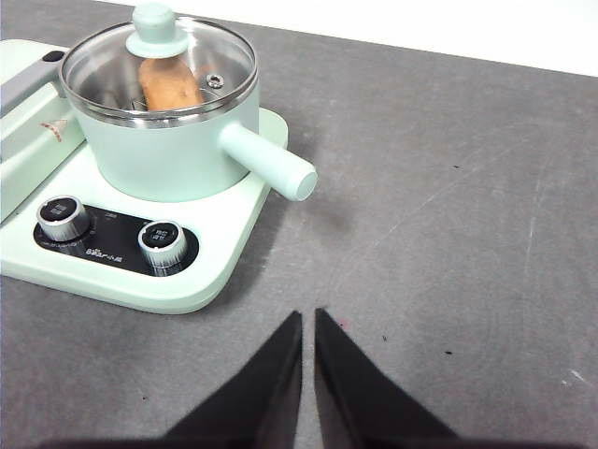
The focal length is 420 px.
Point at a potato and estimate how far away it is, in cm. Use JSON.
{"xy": [169, 84], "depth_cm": 34.8}
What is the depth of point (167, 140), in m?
0.322
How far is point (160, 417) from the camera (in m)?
0.305
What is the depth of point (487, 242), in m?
0.431
